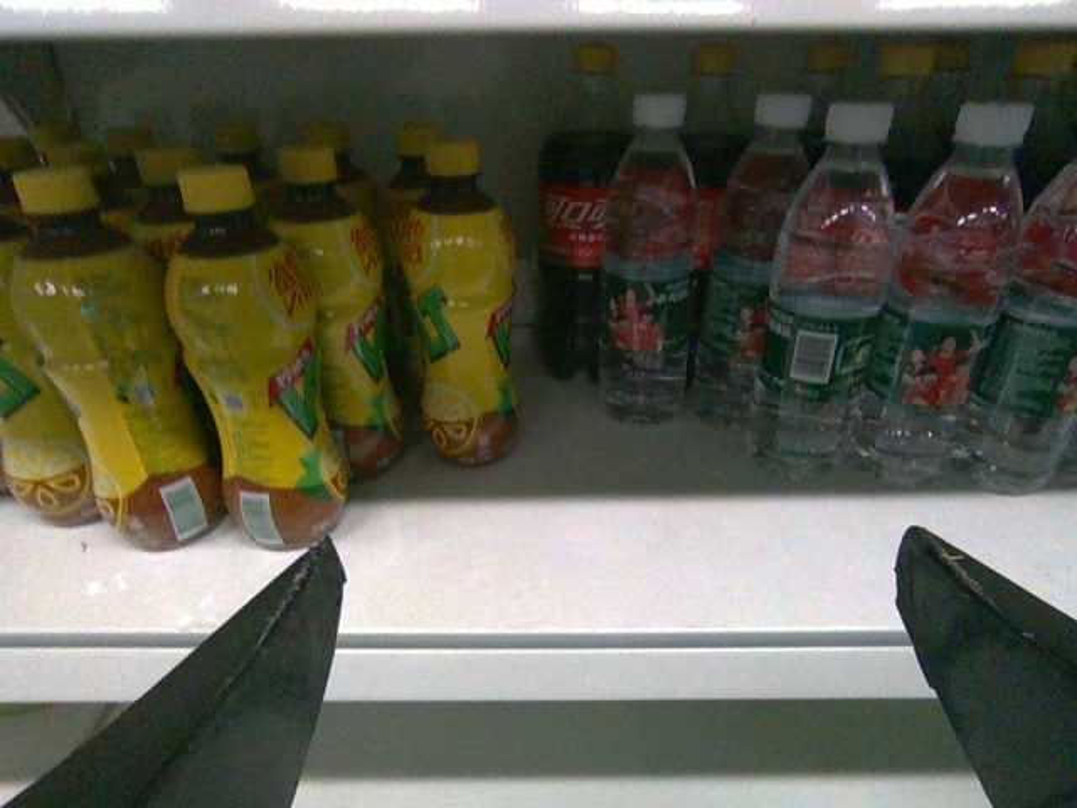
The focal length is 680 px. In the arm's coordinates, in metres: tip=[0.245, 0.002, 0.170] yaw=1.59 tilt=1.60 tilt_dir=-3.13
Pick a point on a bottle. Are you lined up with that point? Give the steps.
Bottle: at (835, 243)
Spot straight below the gripper: below the image
Error right in the image ≈ 0.150 m
Error up in the image ≈ 0.298 m
Image right, in the arm's axes = (cos(yaw), sin(yaw)) = (cos(1.59), sin(1.59)) = (-0.019, 1.000)
Image up, in the arm's axes = (-sin(yaw), cos(yaw)) = (-1.000, -0.019)
Move = error right * image right + error up * image up = 0.150 * (-0.019, 1.000) + 0.298 * (-1.000, -0.019) = (-0.301, 0.144) m
Target = tip + move = (0.245, 0.002) + (-0.301, 0.144) = (-0.056, 0.146) m
Length of the move = sqrt((-0.301)^2 + 0.144^2) = 0.334 m
Lined up (within 0.02 m)? 0.334 >= 0.02, so no
